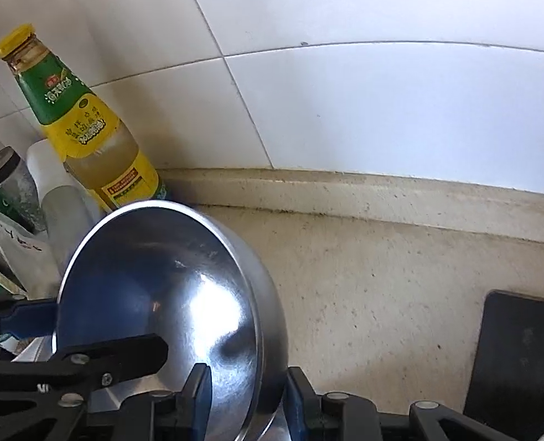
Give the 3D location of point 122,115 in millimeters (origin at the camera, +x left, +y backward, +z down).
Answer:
(149, -390, -111)

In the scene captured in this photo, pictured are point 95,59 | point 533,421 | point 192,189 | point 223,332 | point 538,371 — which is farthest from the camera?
point 192,189

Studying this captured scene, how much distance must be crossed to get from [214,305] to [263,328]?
0.158ft

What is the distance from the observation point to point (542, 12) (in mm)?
176

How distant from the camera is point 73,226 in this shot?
15.22 inches

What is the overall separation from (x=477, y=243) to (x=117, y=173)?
31.5 centimetres

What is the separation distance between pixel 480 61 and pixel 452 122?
2.16 inches

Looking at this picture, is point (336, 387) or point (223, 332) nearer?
point (223, 332)

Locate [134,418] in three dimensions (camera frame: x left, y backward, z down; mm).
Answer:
(28, -74, 40)

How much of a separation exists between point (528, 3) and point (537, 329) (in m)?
0.214

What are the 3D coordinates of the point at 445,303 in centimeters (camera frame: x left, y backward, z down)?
(-13.1, -28.5, 5.8)

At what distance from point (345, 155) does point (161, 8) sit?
0.186 meters

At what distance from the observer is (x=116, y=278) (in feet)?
0.511

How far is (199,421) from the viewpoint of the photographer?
0.288 ft

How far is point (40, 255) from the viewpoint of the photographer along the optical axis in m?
0.379

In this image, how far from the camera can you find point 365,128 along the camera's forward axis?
0.303 meters

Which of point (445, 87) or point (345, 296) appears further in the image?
point (345, 296)

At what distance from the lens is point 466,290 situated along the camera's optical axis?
0.286 m

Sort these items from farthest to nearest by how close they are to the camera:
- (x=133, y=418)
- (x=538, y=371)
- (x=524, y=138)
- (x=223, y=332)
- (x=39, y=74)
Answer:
(x=39, y=74)
(x=524, y=138)
(x=538, y=371)
(x=223, y=332)
(x=133, y=418)

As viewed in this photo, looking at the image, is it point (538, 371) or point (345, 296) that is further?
point (345, 296)

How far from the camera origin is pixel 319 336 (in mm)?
301

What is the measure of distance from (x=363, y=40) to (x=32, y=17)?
29.9 centimetres

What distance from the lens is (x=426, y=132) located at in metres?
0.282
